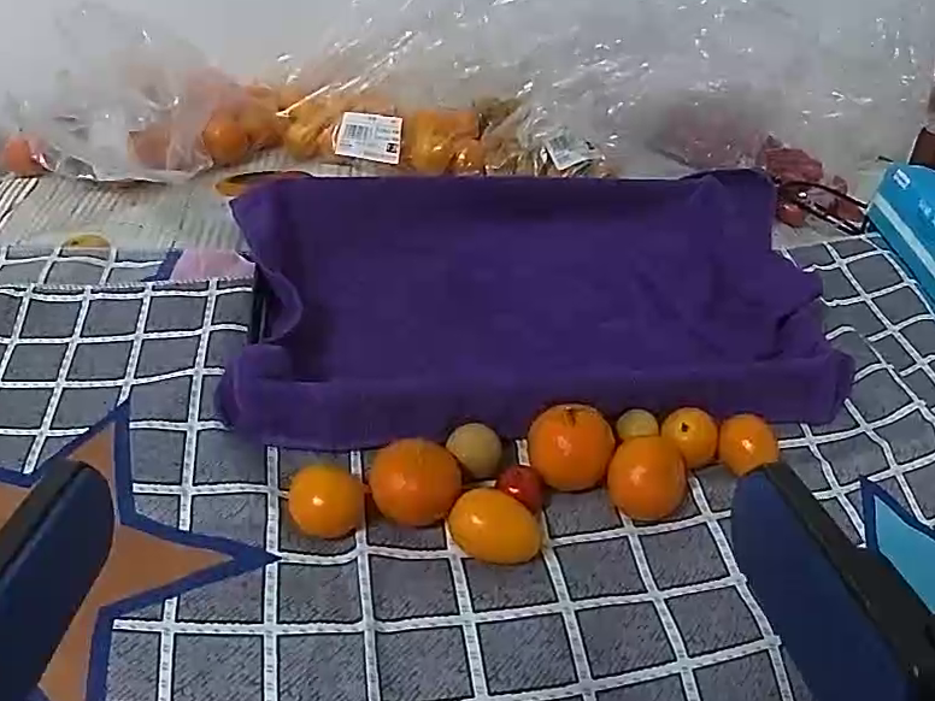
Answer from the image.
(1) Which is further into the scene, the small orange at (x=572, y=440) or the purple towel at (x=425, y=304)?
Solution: the purple towel
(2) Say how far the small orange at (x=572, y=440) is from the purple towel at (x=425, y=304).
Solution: about 0.151 m
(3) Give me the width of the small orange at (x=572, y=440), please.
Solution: about 0.042 m
